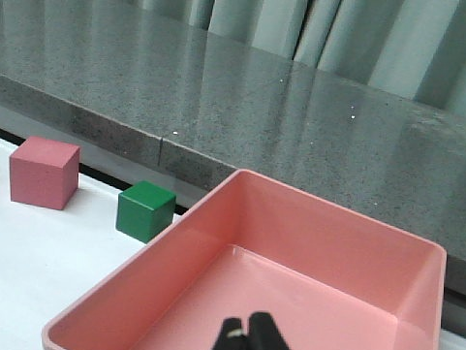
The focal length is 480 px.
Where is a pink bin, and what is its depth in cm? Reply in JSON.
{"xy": [349, 285], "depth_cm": 54.7}
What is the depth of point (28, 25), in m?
0.843
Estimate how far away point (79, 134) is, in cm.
62.1
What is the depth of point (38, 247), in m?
0.512
